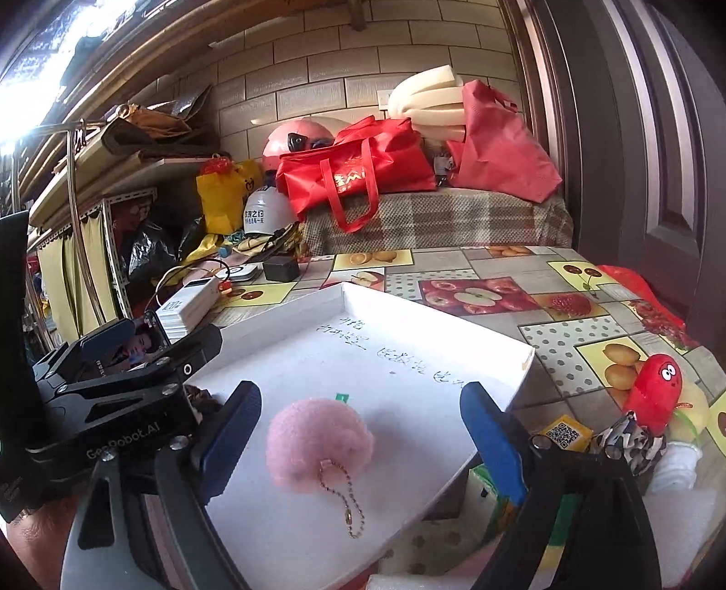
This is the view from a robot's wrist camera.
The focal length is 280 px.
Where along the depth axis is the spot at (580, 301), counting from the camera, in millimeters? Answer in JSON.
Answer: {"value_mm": 322}
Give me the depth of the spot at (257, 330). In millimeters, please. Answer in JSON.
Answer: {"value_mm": 297}
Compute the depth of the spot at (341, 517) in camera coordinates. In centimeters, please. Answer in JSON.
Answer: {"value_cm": 12.4}
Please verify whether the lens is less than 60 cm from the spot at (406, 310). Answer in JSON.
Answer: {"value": true}
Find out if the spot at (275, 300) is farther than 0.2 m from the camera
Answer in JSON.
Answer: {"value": true}
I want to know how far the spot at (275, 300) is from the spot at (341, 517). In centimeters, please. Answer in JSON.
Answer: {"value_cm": 35.9}
